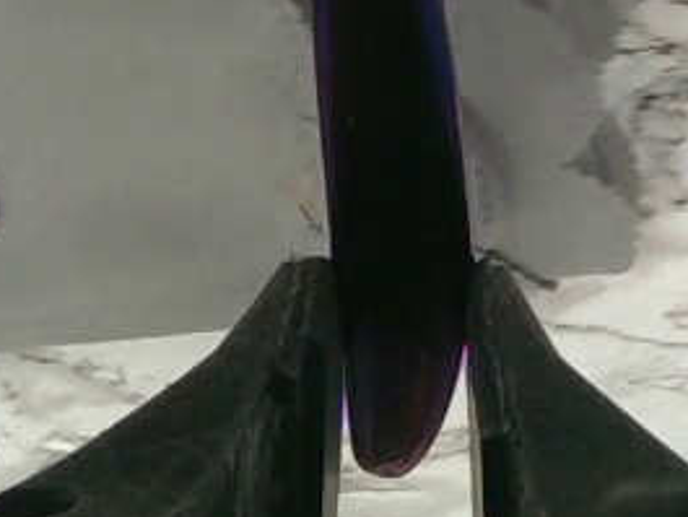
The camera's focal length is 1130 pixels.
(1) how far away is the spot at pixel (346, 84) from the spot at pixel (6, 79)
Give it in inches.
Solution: 4.0 inches.
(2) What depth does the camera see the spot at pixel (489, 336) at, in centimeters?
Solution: 11.6 centimeters.
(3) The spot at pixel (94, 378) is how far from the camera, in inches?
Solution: 11.0 inches.
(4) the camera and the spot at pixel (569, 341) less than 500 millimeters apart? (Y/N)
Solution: Y.
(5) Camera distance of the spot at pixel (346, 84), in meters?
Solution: 0.116 meters.
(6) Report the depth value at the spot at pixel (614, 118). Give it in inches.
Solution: 7.7 inches.
